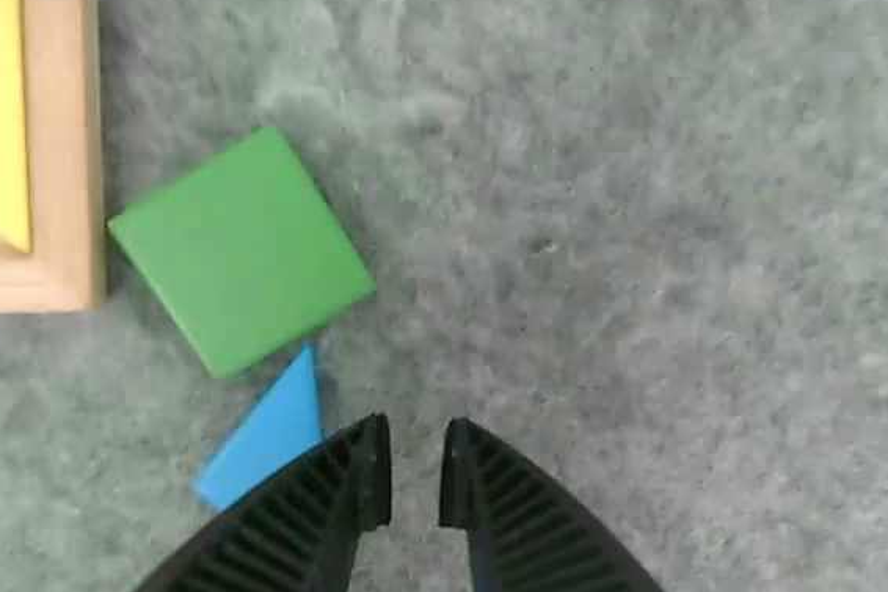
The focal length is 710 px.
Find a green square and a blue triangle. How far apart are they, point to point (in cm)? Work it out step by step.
Green square: pixel (242, 248), depth ~ 13.1 cm
Blue triangle: pixel (267, 431), depth ~ 13.3 cm
Difference in the image plane ~ 3.4 cm
Depth difference = 13.3 - 13.1 = 0.2 cm
Distance = sqrt(difference in the image plane**2 + depth difference**2) = sqrt(3.4**2 + 0.2**2) = 3.4 cm
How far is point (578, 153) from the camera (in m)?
0.15
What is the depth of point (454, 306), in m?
0.14
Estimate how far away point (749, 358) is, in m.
0.15
